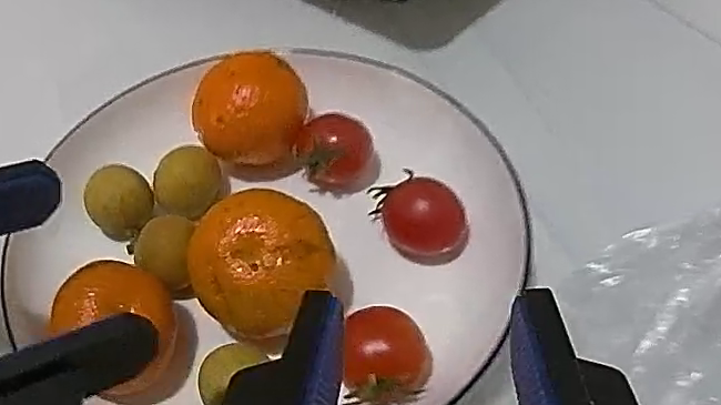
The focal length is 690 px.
Does a 1 cm opening suffice to grasp the tomato at x=420, y=211 across its width? Format: JSON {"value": false}
Taking depth into account, what's the distance between the tomato at x=420, y=211 and the white plate at x=420, y=131 (centimeters)? Format: JSON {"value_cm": 4.4}
How much distance separates the camera from the tomato at x=420, y=211 (centimeters)? Format: JSON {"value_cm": 22.4}
